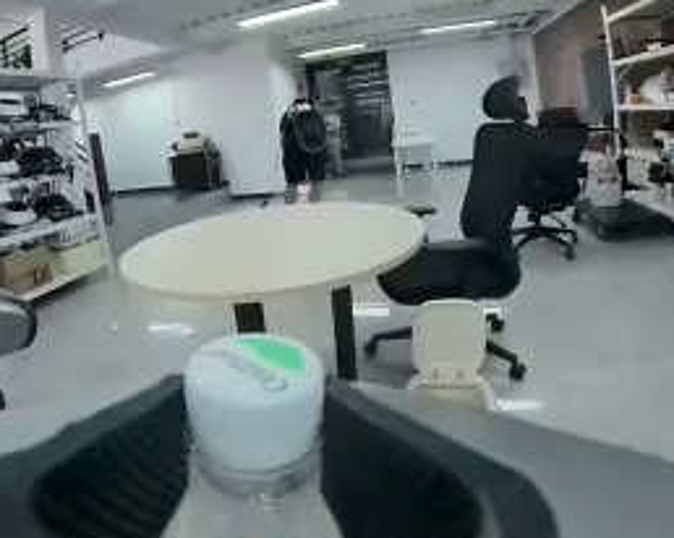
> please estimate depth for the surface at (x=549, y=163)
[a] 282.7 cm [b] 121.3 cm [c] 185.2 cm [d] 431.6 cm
a
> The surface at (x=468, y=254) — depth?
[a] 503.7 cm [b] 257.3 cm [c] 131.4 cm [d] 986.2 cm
c
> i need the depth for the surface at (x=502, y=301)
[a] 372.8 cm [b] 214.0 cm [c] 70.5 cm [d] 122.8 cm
b
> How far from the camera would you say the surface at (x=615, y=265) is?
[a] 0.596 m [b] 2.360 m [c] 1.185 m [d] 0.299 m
b
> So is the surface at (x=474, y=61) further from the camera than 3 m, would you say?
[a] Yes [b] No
a
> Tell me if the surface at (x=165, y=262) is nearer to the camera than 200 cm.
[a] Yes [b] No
a
